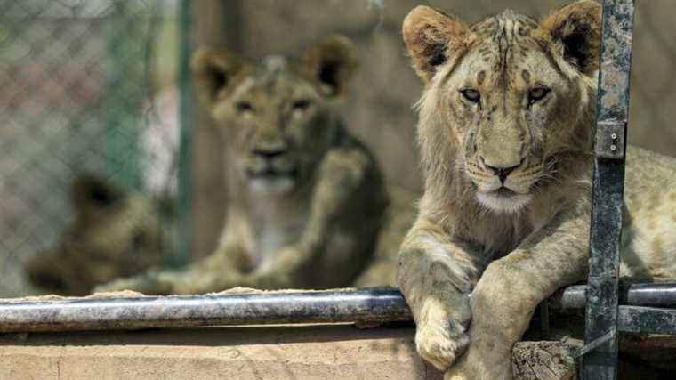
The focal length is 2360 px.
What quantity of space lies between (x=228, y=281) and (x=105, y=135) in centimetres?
229

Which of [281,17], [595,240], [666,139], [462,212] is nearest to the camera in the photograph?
[595,240]

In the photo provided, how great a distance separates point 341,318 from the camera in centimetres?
545

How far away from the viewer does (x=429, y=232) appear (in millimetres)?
6258

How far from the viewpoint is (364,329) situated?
5660 mm

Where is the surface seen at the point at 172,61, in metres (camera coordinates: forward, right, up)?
(16.50, -1.16, 0.90)

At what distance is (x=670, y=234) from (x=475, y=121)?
84cm

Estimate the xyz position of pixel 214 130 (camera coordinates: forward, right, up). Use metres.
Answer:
(12.81, -0.67, 0.32)

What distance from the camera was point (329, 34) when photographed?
1184 centimetres

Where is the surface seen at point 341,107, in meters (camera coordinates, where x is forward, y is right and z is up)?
(11.69, 0.02, 0.41)

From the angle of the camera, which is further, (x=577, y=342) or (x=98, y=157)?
(x=98, y=157)

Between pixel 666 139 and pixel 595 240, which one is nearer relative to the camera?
pixel 595 240

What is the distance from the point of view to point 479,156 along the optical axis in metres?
5.63

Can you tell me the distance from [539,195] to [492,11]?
455cm

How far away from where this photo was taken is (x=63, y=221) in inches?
528

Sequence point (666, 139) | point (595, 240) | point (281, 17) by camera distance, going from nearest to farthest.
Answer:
point (595, 240) → point (666, 139) → point (281, 17)

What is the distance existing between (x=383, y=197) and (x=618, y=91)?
20.5 ft

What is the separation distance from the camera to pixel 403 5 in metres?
10.8

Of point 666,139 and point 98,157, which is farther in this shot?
point 98,157

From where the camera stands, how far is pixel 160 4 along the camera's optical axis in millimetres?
12180

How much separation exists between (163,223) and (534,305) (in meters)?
7.61

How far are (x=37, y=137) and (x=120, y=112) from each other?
134 cm

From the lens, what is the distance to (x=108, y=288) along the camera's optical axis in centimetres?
1030
